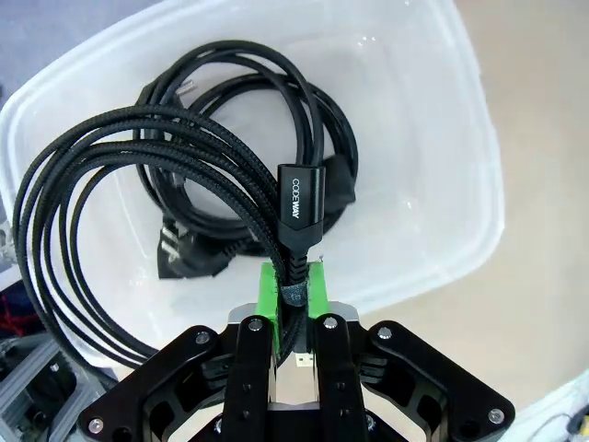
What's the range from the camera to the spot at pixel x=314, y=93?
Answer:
0.249 m.
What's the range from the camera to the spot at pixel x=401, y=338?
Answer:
0.104 m.
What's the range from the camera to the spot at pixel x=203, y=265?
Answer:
0.260 m.
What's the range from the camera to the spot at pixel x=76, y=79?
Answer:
0.186 m.
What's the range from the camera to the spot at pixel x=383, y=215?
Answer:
0.303 m.
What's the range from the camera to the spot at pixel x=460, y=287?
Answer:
0.327 m.
